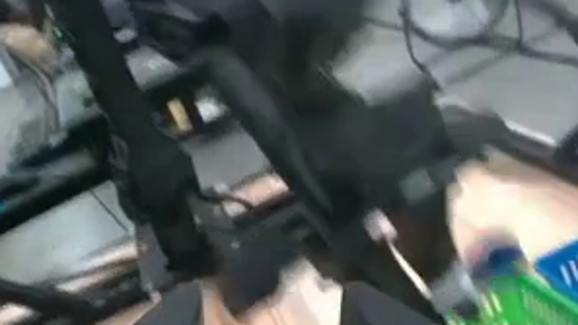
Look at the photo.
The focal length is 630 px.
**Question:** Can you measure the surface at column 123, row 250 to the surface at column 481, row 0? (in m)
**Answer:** Approximately 3.11 meters.

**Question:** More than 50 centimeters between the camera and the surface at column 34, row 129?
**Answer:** Yes.

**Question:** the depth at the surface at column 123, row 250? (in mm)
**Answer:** Approximately 833 millimeters.

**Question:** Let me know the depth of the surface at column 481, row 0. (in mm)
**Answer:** Approximately 3520 millimeters.

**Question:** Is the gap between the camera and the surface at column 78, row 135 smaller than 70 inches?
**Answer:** Yes.

